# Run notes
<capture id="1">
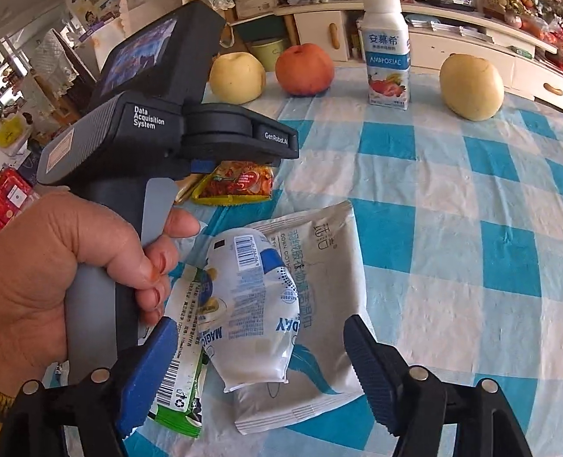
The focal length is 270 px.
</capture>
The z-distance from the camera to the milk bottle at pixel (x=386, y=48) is 0.216m.
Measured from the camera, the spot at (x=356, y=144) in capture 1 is 0.247m away.
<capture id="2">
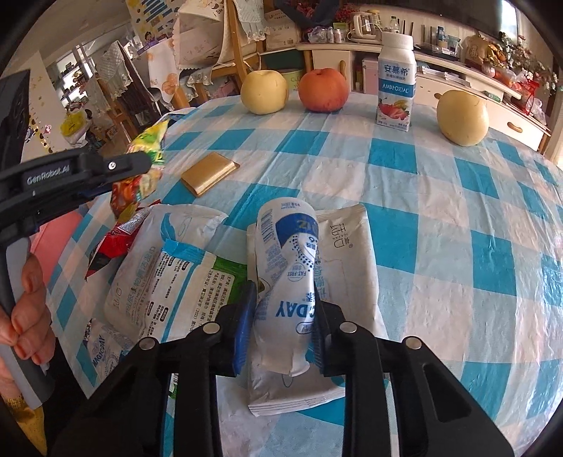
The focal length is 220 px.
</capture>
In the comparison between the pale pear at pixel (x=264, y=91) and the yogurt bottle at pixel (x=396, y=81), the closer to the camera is the yogurt bottle.
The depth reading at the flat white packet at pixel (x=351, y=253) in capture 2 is 0.138m.
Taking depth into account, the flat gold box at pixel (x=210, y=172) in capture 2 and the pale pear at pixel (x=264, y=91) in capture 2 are 0.162m apart.
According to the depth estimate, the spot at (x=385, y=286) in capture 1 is 0.161m from the camera.
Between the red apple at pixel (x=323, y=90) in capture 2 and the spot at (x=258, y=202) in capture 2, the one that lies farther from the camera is the red apple at pixel (x=323, y=90) in capture 2.
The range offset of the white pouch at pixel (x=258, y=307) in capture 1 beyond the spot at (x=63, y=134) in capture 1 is 0.059m.
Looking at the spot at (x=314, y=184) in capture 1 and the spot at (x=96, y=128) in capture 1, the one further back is the spot at (x=314, y=184) in capture 1.
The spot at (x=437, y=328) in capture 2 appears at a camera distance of 0.109m.
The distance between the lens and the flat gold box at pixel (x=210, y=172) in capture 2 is 0.235m.
